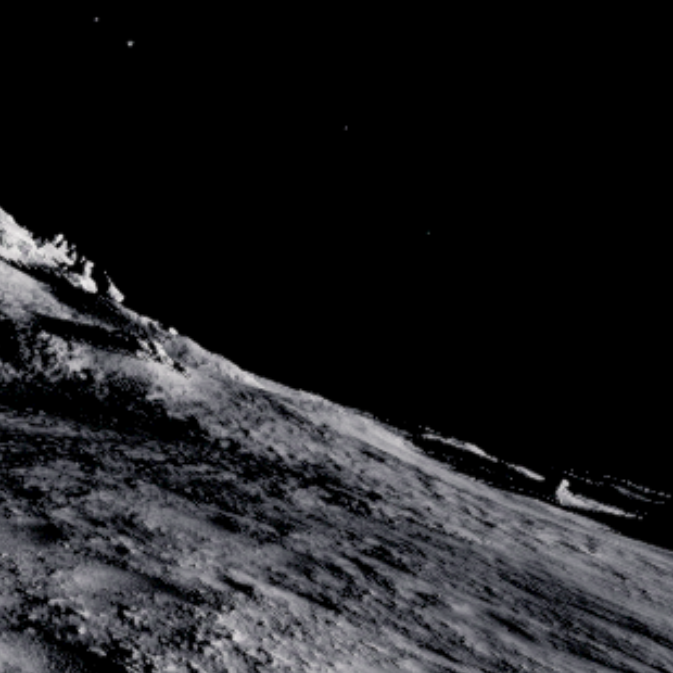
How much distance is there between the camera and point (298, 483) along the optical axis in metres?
20.8

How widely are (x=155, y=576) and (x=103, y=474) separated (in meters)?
6.82

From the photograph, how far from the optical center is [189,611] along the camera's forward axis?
5.12 meters

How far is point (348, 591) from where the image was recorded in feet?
27.2

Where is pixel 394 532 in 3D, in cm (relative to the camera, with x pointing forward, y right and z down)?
(1522, 112, 424)

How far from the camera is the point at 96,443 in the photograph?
17.5 metres

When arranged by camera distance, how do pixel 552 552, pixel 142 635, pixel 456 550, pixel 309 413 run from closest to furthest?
pixel 142 635 → pixel 456 550 → pixel 552 552 → pixel 309 413

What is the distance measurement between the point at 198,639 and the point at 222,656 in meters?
0.31

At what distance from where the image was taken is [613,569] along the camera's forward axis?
21953mm

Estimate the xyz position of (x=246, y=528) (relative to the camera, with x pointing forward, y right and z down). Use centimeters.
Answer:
(1059, -144, 296)

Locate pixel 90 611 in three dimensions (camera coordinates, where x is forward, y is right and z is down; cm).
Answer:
(442, -164, 182)

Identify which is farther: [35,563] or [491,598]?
[491,598]

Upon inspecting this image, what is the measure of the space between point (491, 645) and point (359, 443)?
1515 inches

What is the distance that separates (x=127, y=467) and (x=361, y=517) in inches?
219

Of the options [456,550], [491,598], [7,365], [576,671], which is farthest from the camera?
[7,365]

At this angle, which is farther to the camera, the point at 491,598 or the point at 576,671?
the point at 491,598

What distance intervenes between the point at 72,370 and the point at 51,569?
33345 millimetres

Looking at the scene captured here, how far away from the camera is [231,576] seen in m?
7.16

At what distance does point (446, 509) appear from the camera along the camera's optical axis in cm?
2536

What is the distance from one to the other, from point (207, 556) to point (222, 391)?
3938cm

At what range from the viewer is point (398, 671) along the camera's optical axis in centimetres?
538

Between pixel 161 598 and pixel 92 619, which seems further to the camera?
pixel 161 598

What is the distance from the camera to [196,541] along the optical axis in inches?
337
